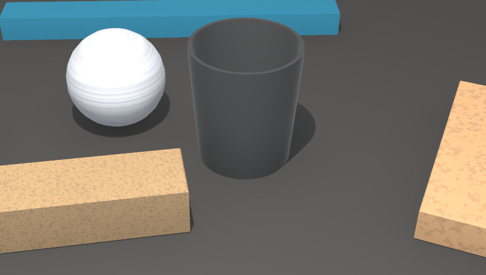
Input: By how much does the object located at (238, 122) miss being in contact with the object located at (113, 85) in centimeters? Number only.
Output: 2.9
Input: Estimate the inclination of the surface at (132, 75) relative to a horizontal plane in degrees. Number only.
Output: 62
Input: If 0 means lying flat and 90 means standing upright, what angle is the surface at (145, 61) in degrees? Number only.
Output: 50
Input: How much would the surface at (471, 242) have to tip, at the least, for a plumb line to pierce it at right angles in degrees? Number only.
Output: 90
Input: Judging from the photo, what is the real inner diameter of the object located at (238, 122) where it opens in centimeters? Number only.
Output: 6.6
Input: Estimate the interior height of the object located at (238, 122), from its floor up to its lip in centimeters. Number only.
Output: 7.7
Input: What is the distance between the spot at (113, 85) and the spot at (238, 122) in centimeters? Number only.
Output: 8.9
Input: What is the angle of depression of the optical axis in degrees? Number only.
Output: 36
